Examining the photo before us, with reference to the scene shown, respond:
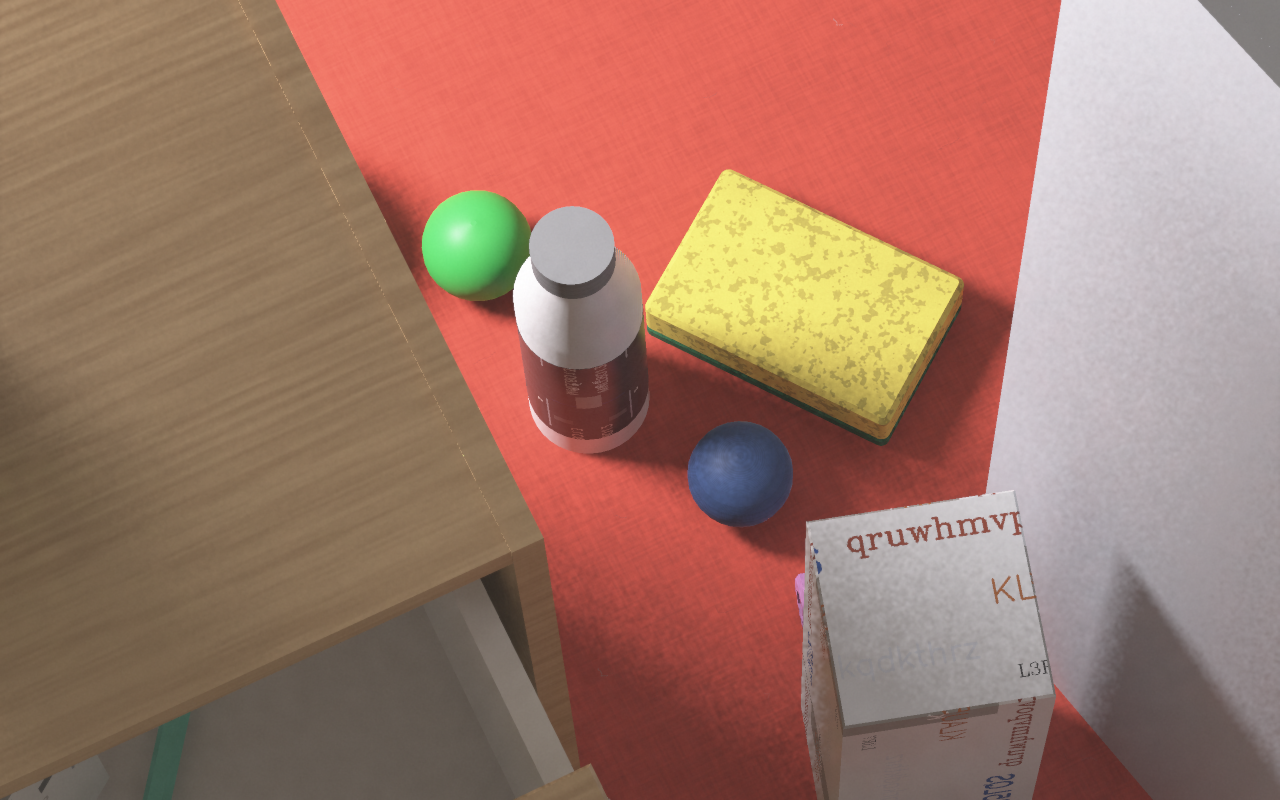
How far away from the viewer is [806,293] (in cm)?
147.5

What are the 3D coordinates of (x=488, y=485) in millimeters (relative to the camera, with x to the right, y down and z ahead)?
(-37, 21, 933)

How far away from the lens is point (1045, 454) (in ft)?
4.176

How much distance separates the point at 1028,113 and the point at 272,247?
0.624 meters

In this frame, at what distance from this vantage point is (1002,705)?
4.029ft

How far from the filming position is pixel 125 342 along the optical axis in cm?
95.0

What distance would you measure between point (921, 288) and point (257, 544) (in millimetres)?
585

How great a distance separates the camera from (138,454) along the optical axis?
0.940 m

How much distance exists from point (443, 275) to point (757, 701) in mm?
202

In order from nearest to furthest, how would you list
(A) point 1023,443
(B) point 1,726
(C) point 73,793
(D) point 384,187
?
(B) point 1,726, (C) point 73,793, (A) point 1023,443, (D) point 384,187

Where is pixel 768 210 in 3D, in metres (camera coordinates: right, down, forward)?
(0.049, -0.073, 1.489)

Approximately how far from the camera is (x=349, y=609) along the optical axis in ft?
3.029

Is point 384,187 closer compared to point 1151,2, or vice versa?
point 1151,2

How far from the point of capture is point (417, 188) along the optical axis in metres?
1.524

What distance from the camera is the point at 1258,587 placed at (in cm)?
117.1

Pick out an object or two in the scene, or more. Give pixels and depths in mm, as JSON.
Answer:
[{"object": "box", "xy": [924, 654], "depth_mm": 1233}, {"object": "ball", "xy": [740, 474], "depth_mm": 1435}]

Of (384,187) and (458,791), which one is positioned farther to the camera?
(384,187)

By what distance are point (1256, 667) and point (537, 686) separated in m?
0.295
